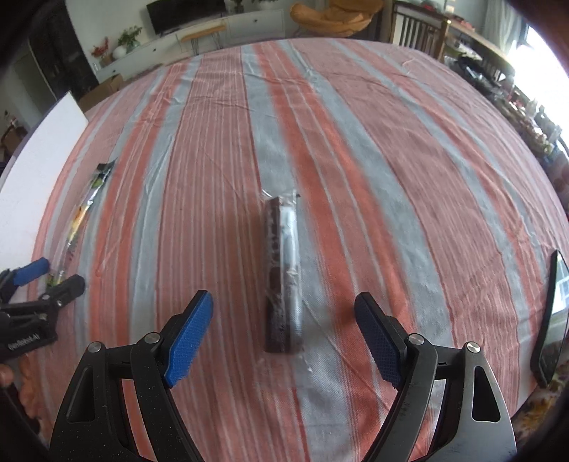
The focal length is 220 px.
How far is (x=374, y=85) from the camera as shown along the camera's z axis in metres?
0.228

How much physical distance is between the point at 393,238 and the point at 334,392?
0.104 metres

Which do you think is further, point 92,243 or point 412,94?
point 412,94

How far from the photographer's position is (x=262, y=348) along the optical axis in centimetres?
11.2

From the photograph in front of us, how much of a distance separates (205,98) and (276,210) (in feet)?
0.704

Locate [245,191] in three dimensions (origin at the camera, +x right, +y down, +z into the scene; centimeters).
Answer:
(-2.7, -3.2, 15.9)

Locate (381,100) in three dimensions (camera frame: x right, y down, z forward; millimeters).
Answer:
(121, -163, 210)

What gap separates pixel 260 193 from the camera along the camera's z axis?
157 mm

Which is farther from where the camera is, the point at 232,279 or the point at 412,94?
the point at 412,94

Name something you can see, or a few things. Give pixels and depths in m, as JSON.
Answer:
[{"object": "cookie pack", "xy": [283, 274], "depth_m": 0.114}]

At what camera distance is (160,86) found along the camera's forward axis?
28.6cm

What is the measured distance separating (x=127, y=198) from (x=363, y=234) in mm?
205

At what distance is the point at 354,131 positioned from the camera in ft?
0.602

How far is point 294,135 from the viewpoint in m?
0.184

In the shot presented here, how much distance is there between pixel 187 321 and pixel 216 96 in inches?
10.47

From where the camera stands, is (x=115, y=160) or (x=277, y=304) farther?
(x=115, y=160)

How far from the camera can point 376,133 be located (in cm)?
18.2

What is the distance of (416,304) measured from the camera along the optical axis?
11.4 cm
